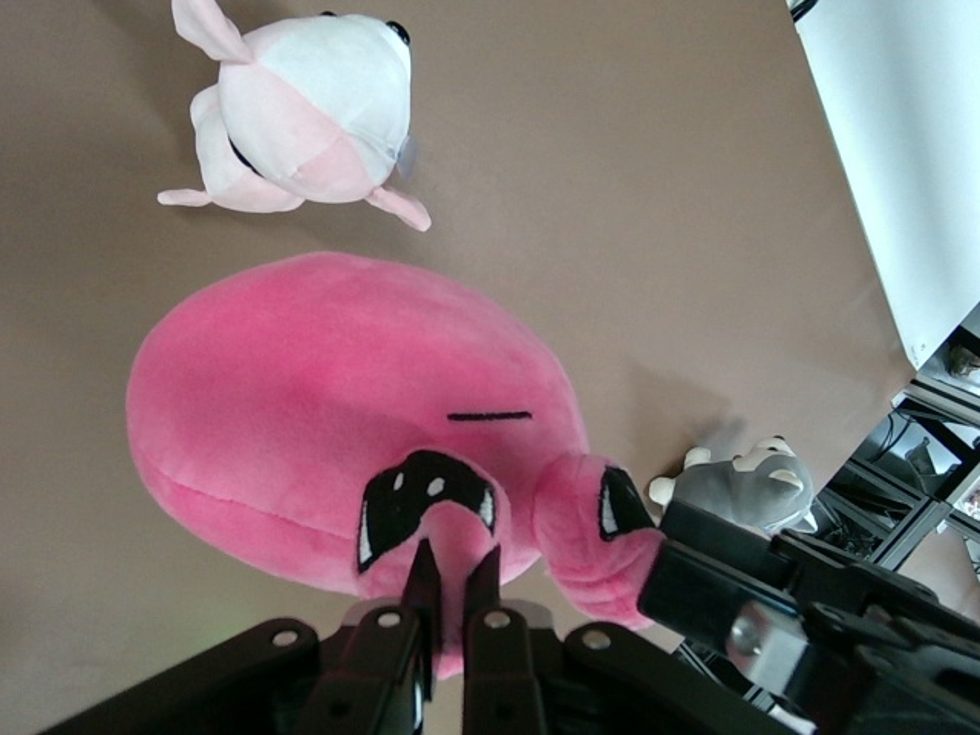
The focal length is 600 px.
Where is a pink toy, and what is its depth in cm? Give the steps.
Pixel: (334, 409)
Edge pixels: (166, 317), (639, 587)
Size in pixels = √((639 - 166)² + (587 - 317)²) = 545 px
True size ≈ 19.6 cm
Depth = focal length · true size / size in pixels = 600 · 19.6 / 545 = 21.6 cm
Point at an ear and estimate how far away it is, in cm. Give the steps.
Pixel: (406, 207)
Edge pixels: (374, 190), (431, 223)
Size in pixels = √((431 - 374)² + (223 - 190)²) = 66 px
True size ≈ 4.0 cm
Depth = focal length · true size / size in pixels = 600 · 4.0 / 66 = 36.4 cm
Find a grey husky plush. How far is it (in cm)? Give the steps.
Pixel: (760, 490)
Edge pixels: (648, 490), (812, 483)
Size in pixels = √((812 - 648)² + (490 - 483)²) = 164 px
True size ≈ 20.5 cm
Depth = focal length · true size / size in pixels = 600 · 20.5 / 164 = 75.0 cm
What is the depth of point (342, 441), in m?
0.20
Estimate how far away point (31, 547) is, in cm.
48.4
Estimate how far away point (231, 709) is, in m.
0.10
